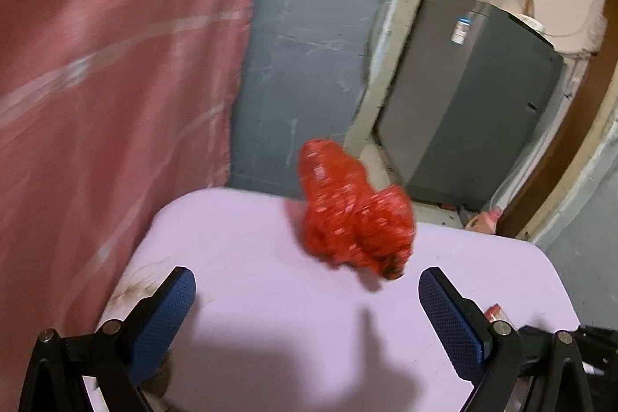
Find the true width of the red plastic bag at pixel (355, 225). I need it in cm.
7.2
